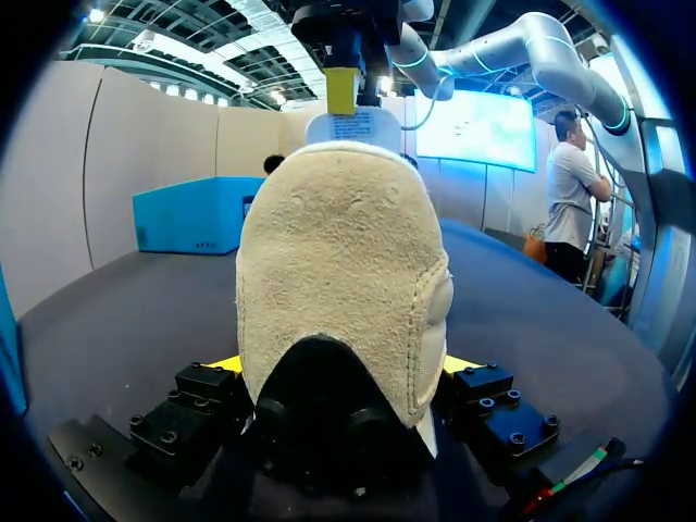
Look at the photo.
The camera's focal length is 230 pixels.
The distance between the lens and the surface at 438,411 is 0.074 metres.
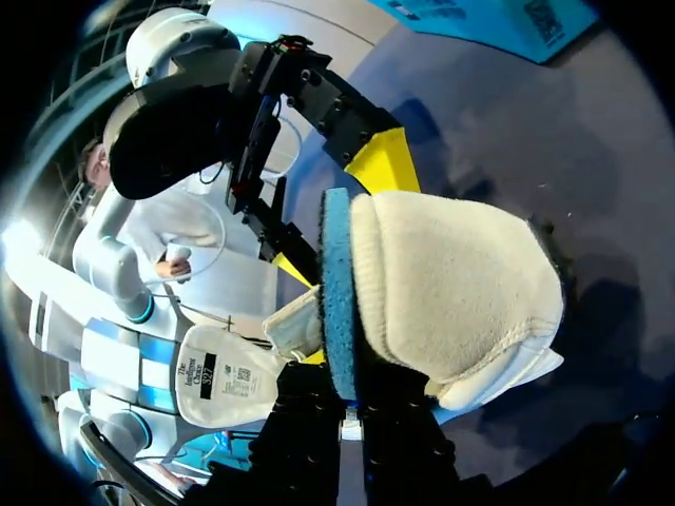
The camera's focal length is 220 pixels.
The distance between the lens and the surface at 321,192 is 0.429 metres.
